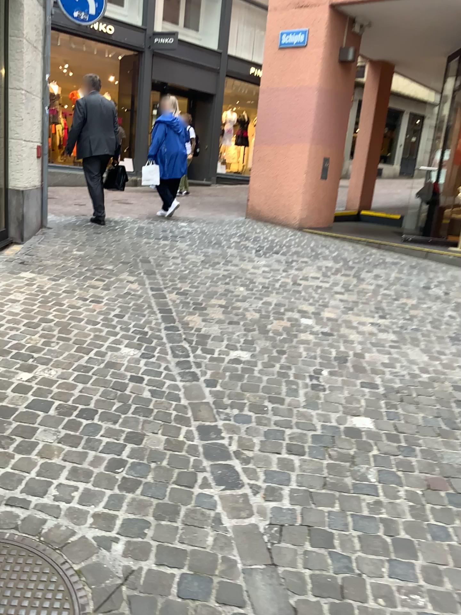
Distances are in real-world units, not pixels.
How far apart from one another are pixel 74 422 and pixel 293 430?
3.36ft

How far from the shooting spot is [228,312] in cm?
392

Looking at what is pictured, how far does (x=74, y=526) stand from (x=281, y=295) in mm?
2934

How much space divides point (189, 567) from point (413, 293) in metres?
3.76

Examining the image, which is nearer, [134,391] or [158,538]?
[158,538]

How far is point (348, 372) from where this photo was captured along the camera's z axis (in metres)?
3.12

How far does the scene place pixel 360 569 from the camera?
1.73 m

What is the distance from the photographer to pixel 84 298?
383cm

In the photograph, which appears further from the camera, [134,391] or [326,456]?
[134,391]

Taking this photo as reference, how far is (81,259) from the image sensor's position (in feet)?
15.9

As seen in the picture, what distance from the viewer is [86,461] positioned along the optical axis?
2.09m

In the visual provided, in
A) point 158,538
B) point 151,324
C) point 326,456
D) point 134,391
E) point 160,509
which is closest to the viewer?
point 158,538

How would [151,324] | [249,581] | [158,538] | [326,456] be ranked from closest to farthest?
[249,581] → [158,538] → [326,456] → [151,324]

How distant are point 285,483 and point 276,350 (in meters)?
1.28

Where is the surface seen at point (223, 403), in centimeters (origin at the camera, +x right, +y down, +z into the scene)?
(-3, 53, 267)

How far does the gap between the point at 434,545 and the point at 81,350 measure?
2.06m

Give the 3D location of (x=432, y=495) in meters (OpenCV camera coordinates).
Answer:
(0.83, 0.79, 2.10)

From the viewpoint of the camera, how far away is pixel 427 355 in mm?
3432

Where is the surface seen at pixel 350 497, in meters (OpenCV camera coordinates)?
(0.49, 0.79, 2.06)

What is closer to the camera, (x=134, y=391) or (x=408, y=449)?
(x=408, y=449)

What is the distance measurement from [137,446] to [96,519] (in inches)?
17.4

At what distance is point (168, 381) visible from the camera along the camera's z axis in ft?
9.22

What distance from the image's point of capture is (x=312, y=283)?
483cm
